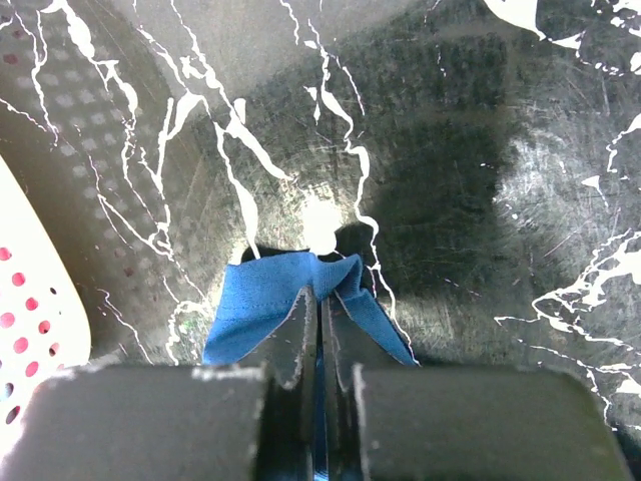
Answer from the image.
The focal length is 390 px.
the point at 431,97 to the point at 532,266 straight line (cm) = 6.2
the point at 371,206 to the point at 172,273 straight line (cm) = 9.4
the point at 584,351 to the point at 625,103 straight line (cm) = 8.0
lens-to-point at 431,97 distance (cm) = 11.5
